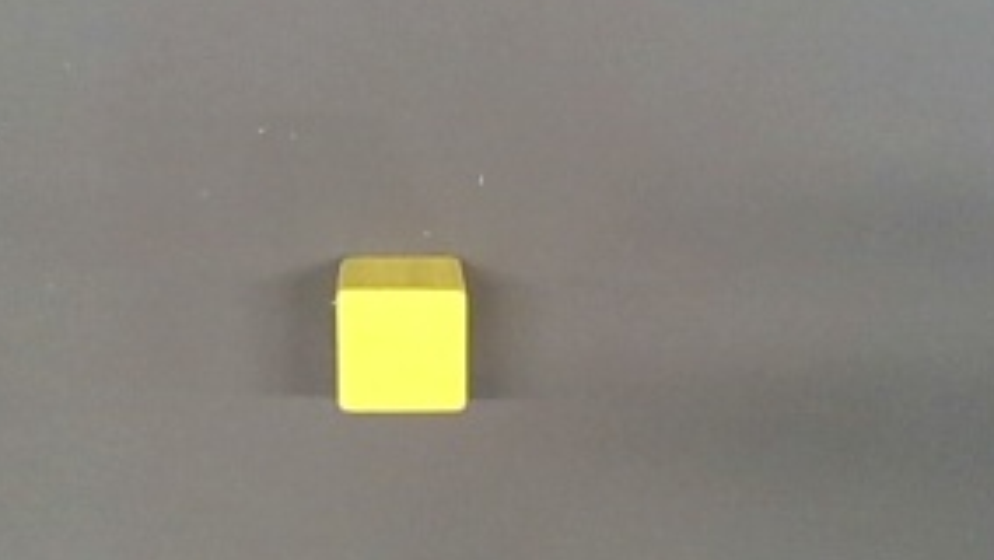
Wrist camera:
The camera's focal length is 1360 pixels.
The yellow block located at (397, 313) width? Just about 4.9 cm.
